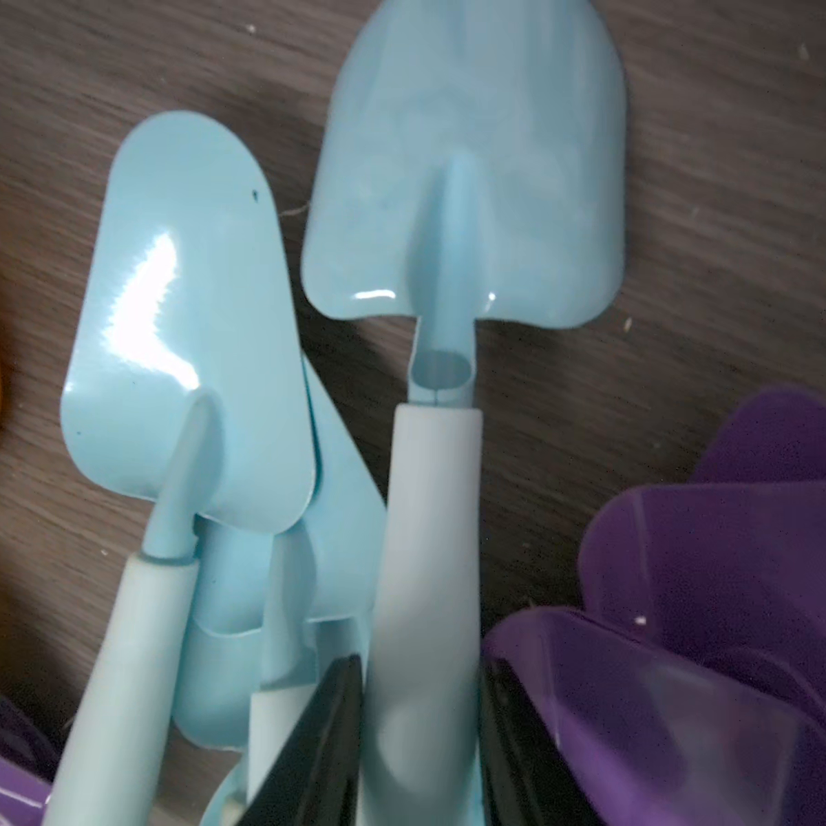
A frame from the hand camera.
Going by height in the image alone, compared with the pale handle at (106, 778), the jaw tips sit higher.
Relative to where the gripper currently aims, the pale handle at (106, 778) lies 7.7cm to the left and 3.3cm down.
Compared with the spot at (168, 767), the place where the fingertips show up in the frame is higher.
